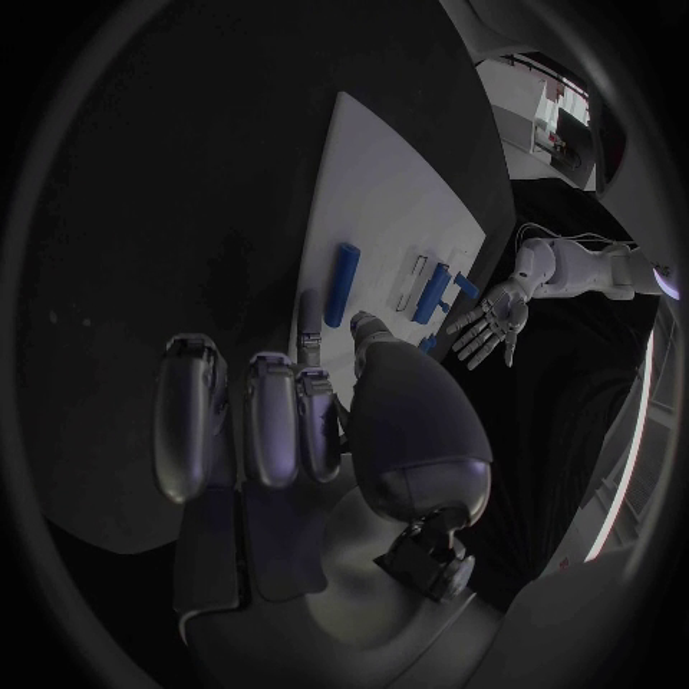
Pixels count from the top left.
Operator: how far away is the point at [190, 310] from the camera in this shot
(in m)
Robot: 0.090 m
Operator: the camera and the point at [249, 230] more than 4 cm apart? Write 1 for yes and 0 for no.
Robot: 1
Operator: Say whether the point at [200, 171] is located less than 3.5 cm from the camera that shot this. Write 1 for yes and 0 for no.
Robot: 0
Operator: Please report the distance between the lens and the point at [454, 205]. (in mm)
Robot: 164 mm
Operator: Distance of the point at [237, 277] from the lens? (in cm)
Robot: 9.8 cm
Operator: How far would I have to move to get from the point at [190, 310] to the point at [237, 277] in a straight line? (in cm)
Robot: 3.2 cm
